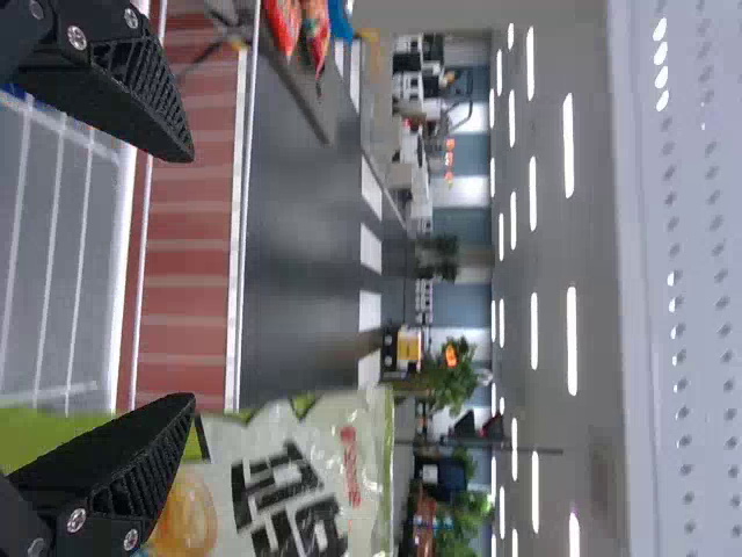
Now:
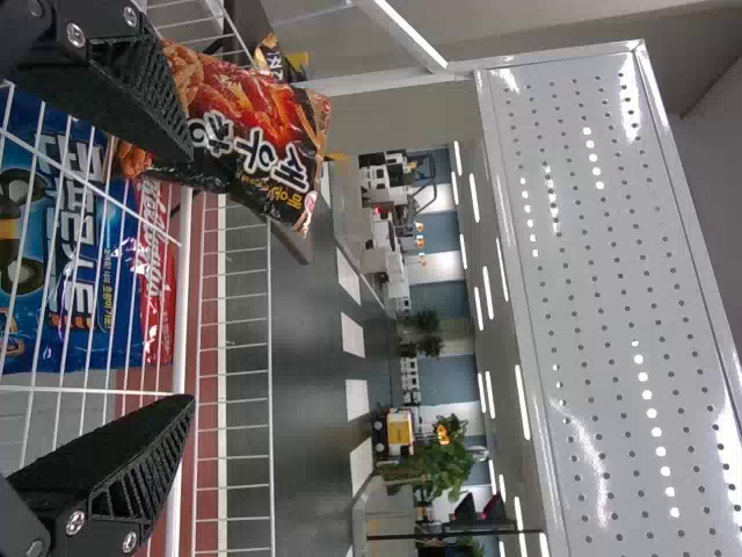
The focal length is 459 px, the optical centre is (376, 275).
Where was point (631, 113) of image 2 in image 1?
out of view
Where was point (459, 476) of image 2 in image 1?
[462, 395]
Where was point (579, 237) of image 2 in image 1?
out of view
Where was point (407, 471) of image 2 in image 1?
[413, 385]
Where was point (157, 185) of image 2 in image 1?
out of view
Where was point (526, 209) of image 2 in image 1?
out of view
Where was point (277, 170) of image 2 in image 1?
out of view
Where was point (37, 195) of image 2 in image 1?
out of view
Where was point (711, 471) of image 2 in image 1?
out of view
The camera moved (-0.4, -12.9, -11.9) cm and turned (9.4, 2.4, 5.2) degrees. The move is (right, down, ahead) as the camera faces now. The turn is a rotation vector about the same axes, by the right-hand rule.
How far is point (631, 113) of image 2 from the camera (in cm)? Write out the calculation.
Match in image 1: out of view, so can't triangulate
Depth by eye ≈ 48.7 cm
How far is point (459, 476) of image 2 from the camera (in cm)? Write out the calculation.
Match in image 1: (462, 395)
Lens distortion: small
Corrected for the turn = (462, 395) rotated by (-9.4, -2.4, -5.2) degrees = (461, 470)
Shift in y = 470 - 476 = -6 px, too small to triangulate
Depth by eye ≈ 651.8 cm
